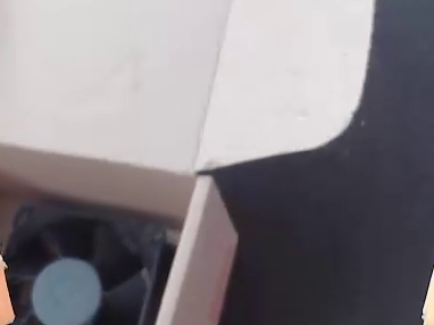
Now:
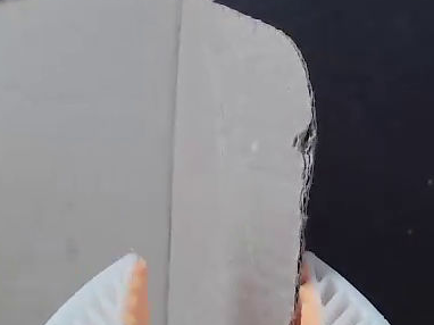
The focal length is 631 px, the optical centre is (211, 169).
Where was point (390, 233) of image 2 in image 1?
[328, 160]
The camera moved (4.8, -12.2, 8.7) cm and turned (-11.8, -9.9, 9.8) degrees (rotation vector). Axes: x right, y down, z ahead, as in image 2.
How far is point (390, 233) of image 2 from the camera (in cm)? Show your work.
In image 1: (328, 160)
Lens distortion: too large to triangulate
Depth: about 25.3 cm
